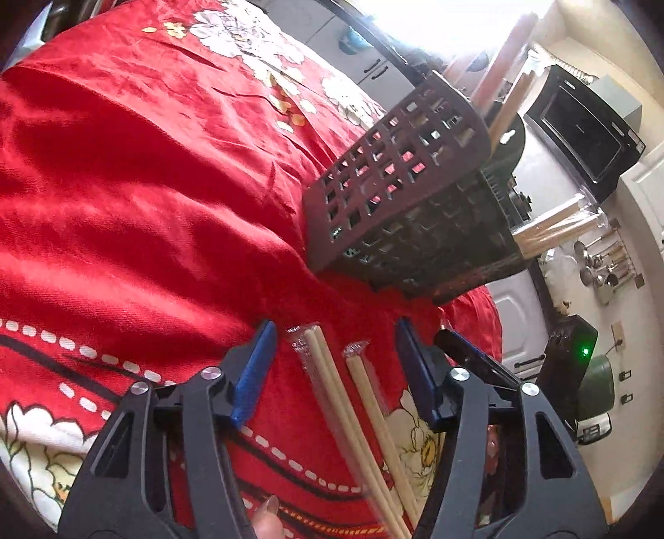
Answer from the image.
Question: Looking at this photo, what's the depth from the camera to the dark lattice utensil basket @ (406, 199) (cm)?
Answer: ~10.8 centimeters

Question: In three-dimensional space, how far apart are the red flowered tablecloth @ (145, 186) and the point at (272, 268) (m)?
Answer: ~0.073 meters

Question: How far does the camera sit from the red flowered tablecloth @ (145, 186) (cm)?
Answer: ~8.7 centimeters

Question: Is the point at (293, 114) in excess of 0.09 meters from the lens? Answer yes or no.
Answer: yes

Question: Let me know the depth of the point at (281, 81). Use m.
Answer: ~0.221 meters

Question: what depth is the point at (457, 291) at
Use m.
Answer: ~0.230 meters

